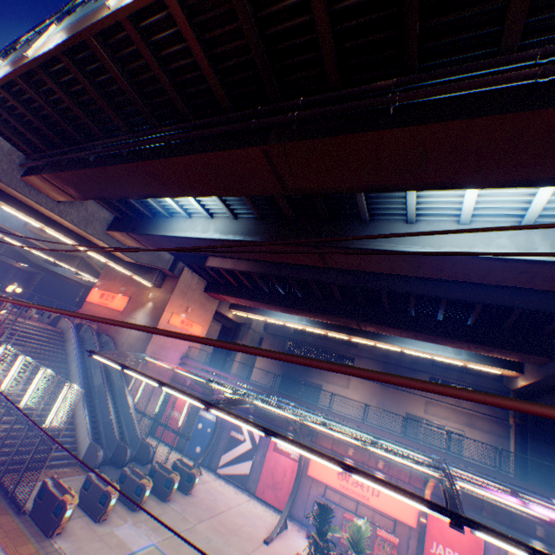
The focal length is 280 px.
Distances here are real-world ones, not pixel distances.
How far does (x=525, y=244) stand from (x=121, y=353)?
17.4 metres

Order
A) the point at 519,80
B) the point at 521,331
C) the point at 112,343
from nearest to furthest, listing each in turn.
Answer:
the point at 519,80 < the point at 521,331 < the point at 112,343

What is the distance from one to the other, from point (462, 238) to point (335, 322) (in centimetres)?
1483

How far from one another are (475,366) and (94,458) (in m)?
27.6

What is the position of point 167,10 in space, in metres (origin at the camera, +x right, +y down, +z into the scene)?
(-2.86, -6.96, 7.25)

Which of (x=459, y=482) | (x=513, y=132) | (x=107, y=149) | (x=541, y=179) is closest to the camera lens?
(x=513, y=132)

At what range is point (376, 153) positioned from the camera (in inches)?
277

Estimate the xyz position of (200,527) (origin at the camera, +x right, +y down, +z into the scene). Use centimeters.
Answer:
(-393, 1281, 1421)

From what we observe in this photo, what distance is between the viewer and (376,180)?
784 centimetres

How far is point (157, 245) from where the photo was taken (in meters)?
19.7

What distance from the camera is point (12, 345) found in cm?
1711

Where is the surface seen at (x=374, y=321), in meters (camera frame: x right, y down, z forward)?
(7.29, 3.30, 20.92)

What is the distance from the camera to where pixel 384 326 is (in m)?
20.5

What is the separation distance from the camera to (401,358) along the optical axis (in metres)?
38.3

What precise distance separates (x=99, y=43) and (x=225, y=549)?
20845 mm

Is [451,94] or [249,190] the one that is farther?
[249,190]

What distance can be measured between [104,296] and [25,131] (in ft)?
62.6

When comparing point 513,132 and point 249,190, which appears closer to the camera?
point 513,132

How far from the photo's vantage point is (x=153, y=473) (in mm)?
16453

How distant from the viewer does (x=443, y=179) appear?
7.10 meters

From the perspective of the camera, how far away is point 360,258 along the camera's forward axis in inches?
483

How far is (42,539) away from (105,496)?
240 cm

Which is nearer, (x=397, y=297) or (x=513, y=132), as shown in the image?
(x=513, y=132)
